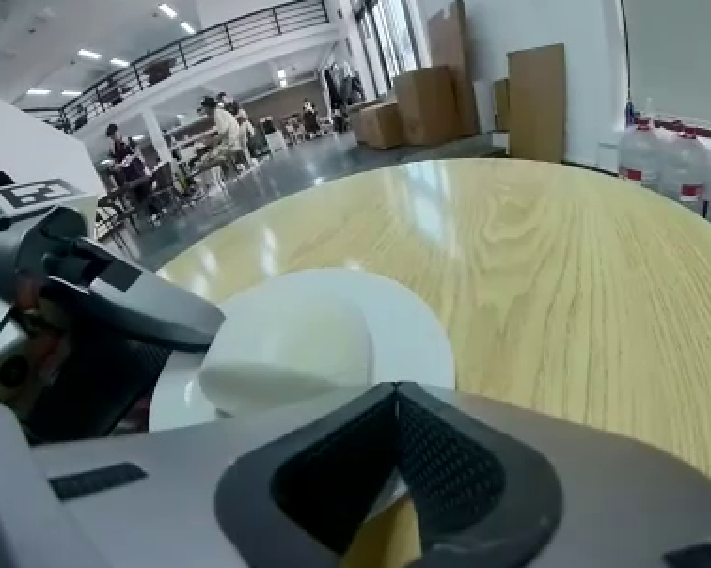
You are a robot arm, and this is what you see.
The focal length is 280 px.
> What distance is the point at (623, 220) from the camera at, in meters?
Roughly 0.136 meters from the viewpoint.
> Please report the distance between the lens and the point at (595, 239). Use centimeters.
13.2 centimeters from the camera.
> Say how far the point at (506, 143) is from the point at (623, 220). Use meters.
About 2.478 meters.
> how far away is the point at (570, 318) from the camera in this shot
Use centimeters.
10.1 centimeters.
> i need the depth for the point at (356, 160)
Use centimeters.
About 259.4 centimeters.
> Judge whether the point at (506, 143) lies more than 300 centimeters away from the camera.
nope
